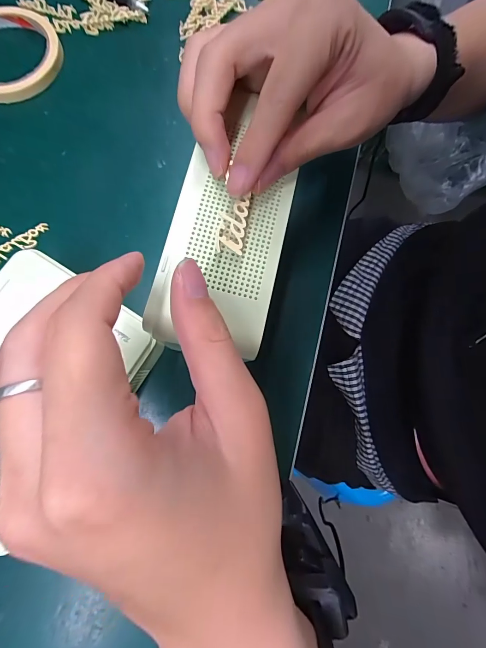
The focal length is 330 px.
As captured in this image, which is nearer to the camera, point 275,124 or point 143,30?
point 275,124

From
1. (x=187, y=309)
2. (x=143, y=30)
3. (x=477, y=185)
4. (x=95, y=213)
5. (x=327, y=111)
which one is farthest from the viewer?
(x=477, y=185)

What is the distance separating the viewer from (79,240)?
9.74 inches

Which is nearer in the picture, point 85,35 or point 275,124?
point 275,124

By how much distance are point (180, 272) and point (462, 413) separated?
192mm

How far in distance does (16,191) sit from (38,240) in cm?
4.8

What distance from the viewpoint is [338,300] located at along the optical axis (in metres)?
0.363

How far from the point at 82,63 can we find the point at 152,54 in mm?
65

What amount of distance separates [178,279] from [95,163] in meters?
0.220

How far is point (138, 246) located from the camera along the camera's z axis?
249 mm

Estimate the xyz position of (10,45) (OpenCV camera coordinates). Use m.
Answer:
(-0.220, -0.265, 0.277)

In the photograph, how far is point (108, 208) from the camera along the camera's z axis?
256mm

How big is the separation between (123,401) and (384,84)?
0.167 meters

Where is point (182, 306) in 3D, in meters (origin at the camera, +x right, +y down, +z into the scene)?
(-0.020, -0.006, 0.108)

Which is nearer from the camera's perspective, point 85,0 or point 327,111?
point 327,111

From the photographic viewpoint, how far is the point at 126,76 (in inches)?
10.75

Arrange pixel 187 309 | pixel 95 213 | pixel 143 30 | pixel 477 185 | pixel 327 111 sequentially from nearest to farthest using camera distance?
pixel 187 309 < pixel 327 111 < pixel 95 213 < pixel 143 30 < pixel 477 185

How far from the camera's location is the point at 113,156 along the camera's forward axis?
26.4 cm

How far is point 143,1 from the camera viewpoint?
10.88 inches

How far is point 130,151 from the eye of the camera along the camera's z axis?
10.46 inches

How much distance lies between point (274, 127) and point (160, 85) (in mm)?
221

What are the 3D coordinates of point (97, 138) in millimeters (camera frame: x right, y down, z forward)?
(-126, -162, 265)

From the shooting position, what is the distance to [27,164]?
10.02 inches
